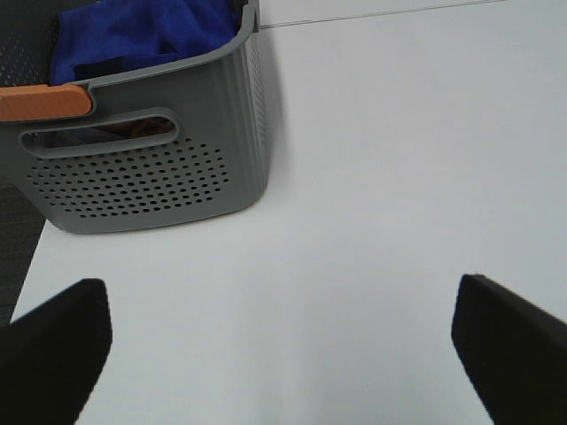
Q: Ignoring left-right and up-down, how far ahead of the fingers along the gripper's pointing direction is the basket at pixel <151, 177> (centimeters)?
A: roughly 26.3 centimeters
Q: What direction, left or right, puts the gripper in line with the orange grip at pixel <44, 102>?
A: left
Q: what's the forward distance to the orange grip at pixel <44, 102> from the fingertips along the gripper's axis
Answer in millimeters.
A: roughly 203 millimeters
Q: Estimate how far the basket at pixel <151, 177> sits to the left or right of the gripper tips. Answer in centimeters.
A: left 11.0 centimeters
